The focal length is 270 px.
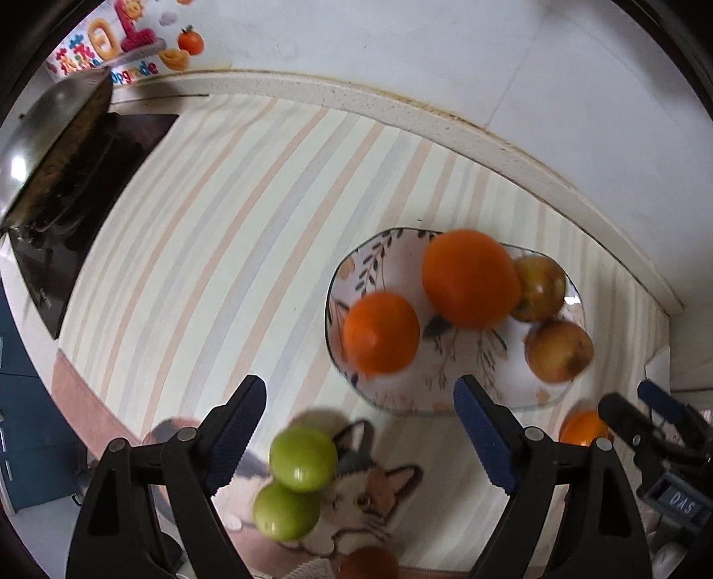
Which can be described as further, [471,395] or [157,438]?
[157,438]

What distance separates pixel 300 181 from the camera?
27.2 centimetres

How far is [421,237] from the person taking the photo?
0.776 feet

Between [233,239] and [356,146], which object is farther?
[356,146]

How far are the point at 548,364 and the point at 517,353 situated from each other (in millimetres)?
45

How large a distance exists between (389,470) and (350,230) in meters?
0.231

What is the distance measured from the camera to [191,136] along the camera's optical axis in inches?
11.15

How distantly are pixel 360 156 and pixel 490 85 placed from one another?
174 mm

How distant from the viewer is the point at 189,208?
0.850ft

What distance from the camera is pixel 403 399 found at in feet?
0.686

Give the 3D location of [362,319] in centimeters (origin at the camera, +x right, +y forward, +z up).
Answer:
(0.3, 17.8, -1.1)

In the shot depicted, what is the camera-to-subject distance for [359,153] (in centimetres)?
28.5

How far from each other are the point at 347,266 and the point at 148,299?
8.76 inches

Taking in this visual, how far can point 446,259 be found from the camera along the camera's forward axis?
0.185 m

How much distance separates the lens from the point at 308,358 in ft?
0.767

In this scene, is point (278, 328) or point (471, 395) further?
point (278, 328)

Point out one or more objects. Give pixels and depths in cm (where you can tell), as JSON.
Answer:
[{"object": "smaller orange", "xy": [381, 332], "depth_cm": 17.8}, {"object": "wok", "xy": [49, 134]}, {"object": "flower-patterned plate", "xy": [453, 360], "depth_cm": 23.2}, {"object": "cat-print mat", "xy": [370, 481], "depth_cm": 21.1}]

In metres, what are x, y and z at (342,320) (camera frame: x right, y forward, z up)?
(-0.013, 0.221, -0.015)
